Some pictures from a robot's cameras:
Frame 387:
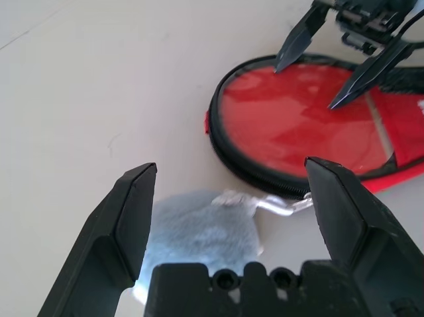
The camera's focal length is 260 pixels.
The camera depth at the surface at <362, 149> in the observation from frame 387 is 0.237 meters.
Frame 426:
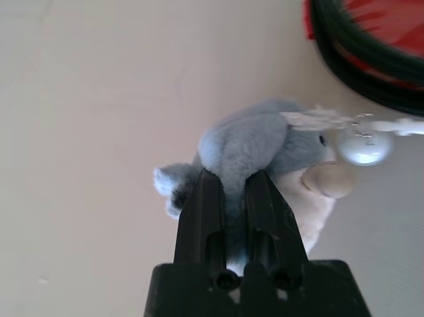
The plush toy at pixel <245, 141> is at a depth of 0.114 meters.
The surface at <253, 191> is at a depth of 0.100 meters.
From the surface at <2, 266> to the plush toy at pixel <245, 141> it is 0.276 meters.
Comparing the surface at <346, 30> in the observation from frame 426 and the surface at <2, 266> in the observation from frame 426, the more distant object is the surface at <2, 266> in the observation from frame 426.
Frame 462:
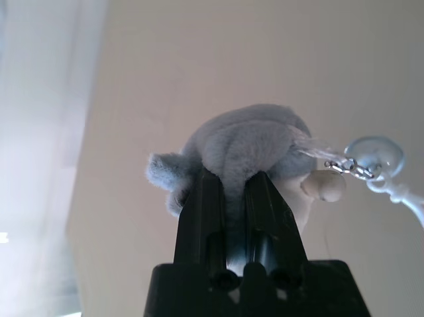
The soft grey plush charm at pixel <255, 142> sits 0.118 meters from the camera.
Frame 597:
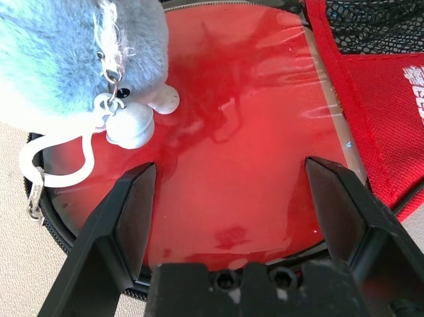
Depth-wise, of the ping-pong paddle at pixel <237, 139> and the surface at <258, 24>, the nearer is the ping-pong paddle at pixel <237, 139>.
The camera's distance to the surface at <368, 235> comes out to 0.073 meters.
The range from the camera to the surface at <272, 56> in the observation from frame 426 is 0.190 meters.
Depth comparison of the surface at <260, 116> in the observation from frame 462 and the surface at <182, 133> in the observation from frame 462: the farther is the surface at <182, 133> in the observation from frame 462.
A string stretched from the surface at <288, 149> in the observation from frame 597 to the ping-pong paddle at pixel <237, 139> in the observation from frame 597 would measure 0.027 meters.
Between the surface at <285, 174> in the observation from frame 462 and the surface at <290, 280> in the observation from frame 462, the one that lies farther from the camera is the surface at <285, 174> in the observation from frame 462.
